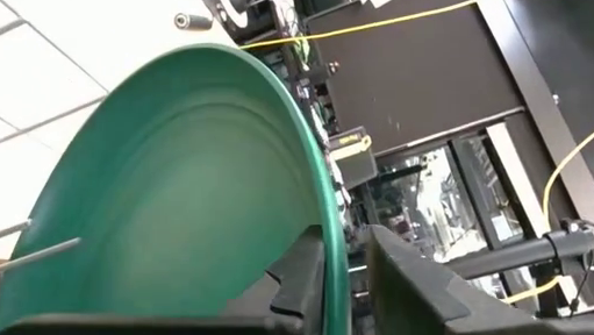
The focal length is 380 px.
1. How far is the spot at pixel (1, 85) from where the picture was taken? Answer in m.
0.312 metres
2. I need the actual distance from the spot at pixel (22, 294) to the spot at pixel (188, 285), not the on-screen one. Answer in m.
0.105 metres
3. From where the camera stands, is the spot at pixel (115, 192) or the spot at pixel (188, 285) closer?
The spot at pixel (188, 285)
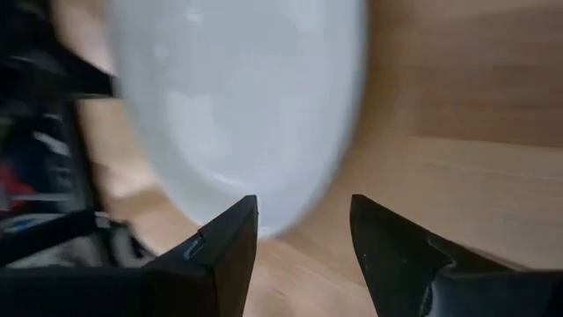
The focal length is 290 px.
4. How far is the spot at pixel (484, 185) from where the picture was taken? Answer in m.
0.110 metres
5. I need the actual distance from the spot at pixel (155, 222) to the spot at pixel (384, 264), not the on-screen one. Answer in m.
0.335 metres
6. From where the camera stands, is the spot at pixel (223, 288) or the spot at pixel (167, 65) closer?
The spot at pixel (223, 288)
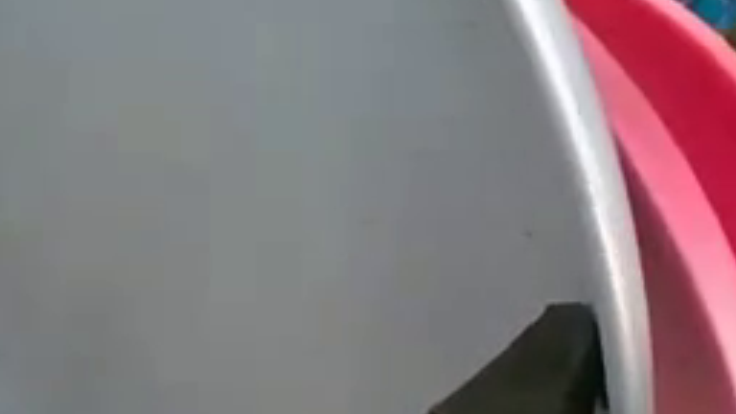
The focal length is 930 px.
7. How far is the spot at pixel (99, 320) from where the picture was taken? Answer in m.
0.174 metres
8. I need the actual distance from the spot at pixel (99, 320) to the spot at pixel (357, 70), not the on-screen one. Answer in m.
0.075 metres
9. From where the camera stands, is the spot at pixel (539, 329) or the spot at pixel (357, 70) closer?
The spot at pixel (539, 329)
